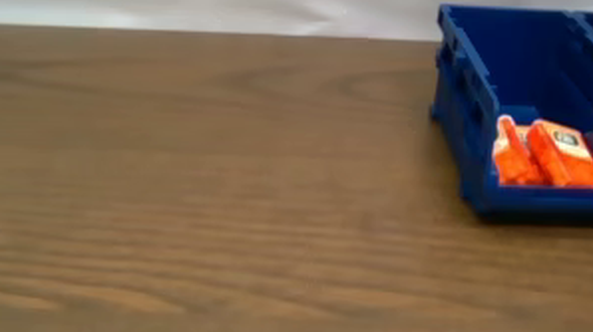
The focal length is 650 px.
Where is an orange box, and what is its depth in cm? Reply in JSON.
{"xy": [558, 144], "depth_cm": 39.0}
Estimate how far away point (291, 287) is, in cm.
33.8
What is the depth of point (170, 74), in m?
0.531
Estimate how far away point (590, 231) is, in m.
0.387
